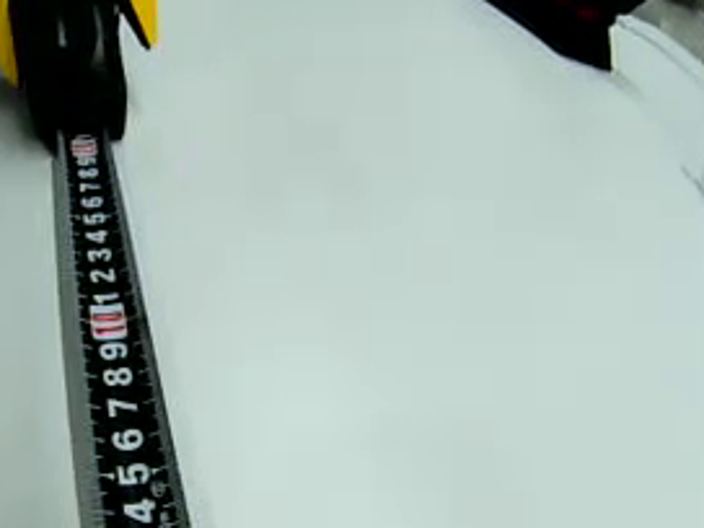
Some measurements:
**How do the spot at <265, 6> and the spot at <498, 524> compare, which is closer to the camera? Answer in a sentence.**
For the spot at <265, 6> versus the spot at <498, 524>, closer to the camera is the spot at <498, 524>.

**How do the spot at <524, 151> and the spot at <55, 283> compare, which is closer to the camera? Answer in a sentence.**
For the spot at <524, 151> versus the spot at <55, 283>, closer to the camera is the spot at <55, 283>.

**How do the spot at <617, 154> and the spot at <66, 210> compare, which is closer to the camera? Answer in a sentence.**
For the spot at <617, 154> versus the spot at <66, 210>, closer to the camera is the spot at <66, 210>.

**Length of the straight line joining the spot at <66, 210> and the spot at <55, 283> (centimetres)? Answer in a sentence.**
The vector from the spot at <66, 210> to the spot at <55, 283> has a length of 3.2 cm.

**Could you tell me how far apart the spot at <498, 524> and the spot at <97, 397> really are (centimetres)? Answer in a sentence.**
The distance separating the spot at <498, 524> and the spot at <97, 397> is roughly 12.6 cm.

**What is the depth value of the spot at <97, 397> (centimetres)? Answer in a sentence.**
As far as I can tell, the spot at <97, 397> is 13.6 cm from the camera.

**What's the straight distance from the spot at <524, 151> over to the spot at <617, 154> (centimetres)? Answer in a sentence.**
The vector from the spot at <524, 151> to the spot at <617, 154> has a length of 9.9 cm.

